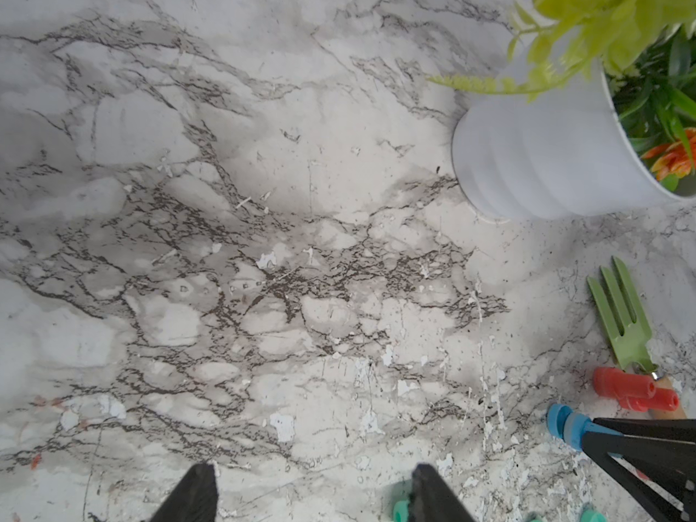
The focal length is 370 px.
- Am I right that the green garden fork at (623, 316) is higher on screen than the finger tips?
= yes
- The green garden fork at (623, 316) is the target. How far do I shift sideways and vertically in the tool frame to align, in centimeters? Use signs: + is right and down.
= [30.9, 11.3]
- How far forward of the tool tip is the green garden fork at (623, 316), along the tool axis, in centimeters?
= 24.1
